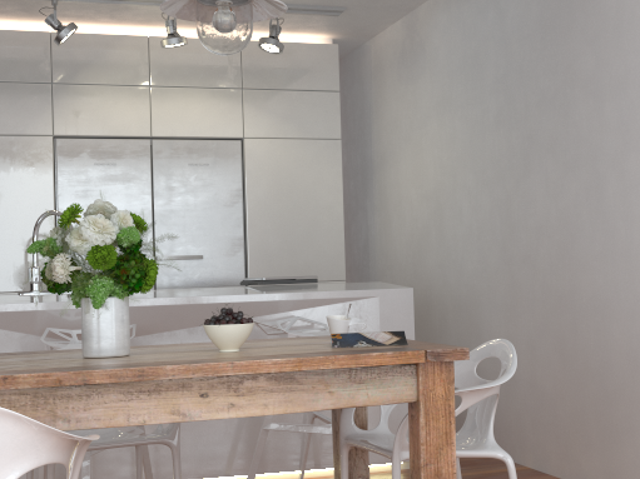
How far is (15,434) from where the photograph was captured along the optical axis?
94.0 inches

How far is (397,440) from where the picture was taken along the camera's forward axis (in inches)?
128

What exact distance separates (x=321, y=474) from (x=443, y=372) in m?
2.38

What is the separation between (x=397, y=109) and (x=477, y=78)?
1254 millimetres

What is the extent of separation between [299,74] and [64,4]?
153 centimetres

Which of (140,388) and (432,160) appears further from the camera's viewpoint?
(432,160)

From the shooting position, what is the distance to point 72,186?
6.76 meters

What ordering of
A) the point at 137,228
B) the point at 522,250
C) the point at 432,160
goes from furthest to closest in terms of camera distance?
the point at 432,160 → the point at 522,250 → the point at 137,228

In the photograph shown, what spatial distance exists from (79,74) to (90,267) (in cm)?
386

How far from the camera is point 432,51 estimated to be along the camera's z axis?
20.7ft

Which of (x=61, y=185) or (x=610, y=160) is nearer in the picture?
(x=610, y=160)

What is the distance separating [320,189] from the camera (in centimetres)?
714

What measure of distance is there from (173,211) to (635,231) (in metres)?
3.42

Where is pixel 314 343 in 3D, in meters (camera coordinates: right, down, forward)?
(-0.01, 0.32, 3.45)

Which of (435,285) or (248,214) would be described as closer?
(435,285)

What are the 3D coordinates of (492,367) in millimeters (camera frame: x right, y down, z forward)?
(875, 648, 5575)

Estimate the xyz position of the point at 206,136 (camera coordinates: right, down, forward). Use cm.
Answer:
(-70, -63, 697)

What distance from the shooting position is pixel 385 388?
117 inches

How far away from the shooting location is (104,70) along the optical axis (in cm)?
683

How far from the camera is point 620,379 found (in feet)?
14.3

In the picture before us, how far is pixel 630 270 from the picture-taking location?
427 centimetres

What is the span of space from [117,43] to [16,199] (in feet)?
3.64

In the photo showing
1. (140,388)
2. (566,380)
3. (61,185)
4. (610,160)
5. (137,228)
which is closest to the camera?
(140,388)
